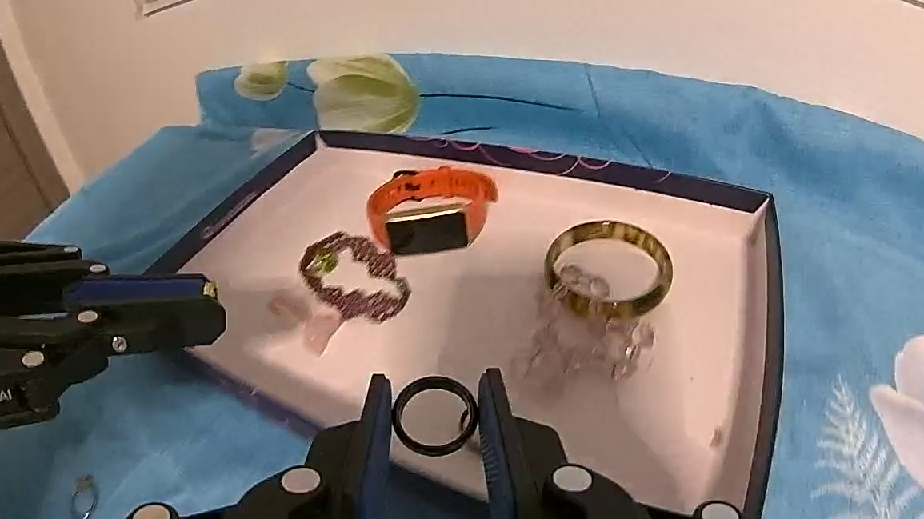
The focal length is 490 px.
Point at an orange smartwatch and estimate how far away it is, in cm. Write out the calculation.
Position in the image: (435, 229)
Endpoints: (368, 217), (488, 203)
Size in the image = √((488 - 368)² + (217 - 203)²) = 121 px
True size ≈ 6.4 cm
Depth = focal length · true size / size in the image = 490 · 6.4 / 121 = 25.9 cm
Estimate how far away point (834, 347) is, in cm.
16.4
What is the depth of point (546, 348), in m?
0.200
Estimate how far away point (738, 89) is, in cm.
26.5
